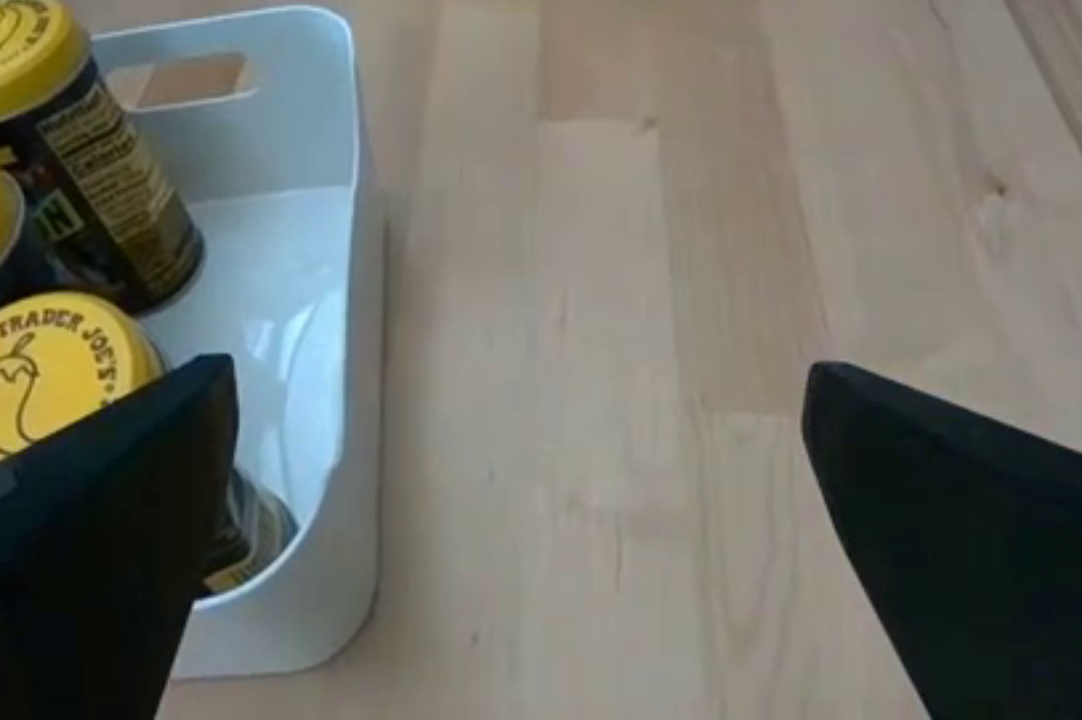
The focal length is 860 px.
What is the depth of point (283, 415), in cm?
27.9
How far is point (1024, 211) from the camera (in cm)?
28.5
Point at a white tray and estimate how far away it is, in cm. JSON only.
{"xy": [259, 150], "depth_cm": 32.8}
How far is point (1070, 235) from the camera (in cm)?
27.7
